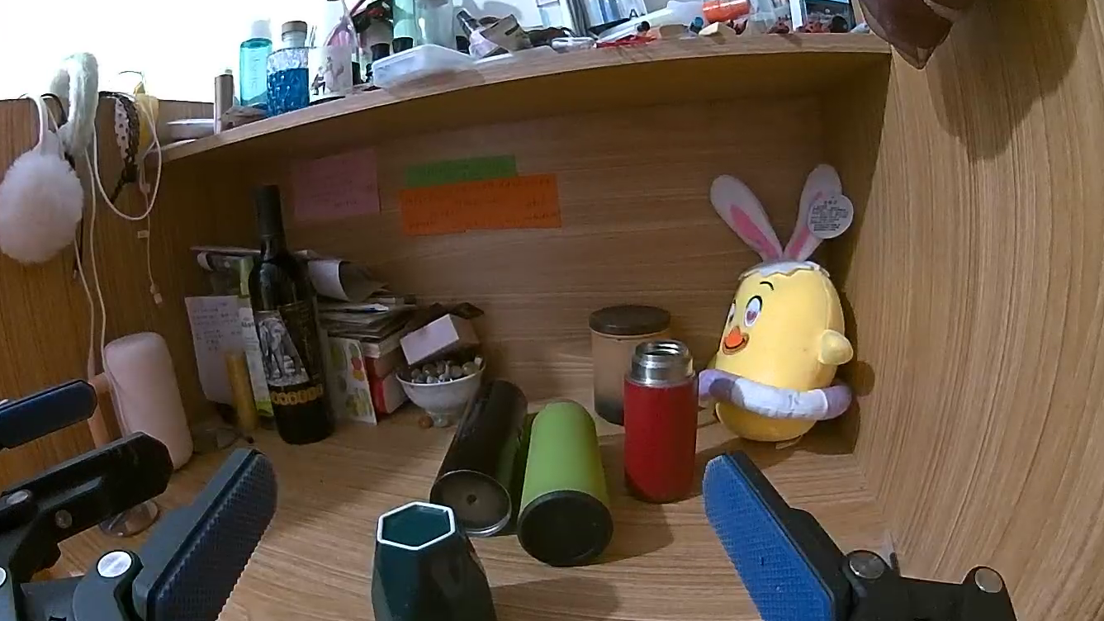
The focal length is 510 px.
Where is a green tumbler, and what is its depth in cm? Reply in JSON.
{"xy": [563, 527], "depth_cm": 32.0}
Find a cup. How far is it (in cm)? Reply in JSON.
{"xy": [435, 612], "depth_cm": 23.4}
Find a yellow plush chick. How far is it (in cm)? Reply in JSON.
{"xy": [784, 340], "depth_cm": 39.3}
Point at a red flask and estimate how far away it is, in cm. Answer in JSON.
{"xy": [660, 385], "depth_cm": 36.5}
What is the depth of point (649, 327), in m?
0.51
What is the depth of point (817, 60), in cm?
29.8
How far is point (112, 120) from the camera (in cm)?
45.5
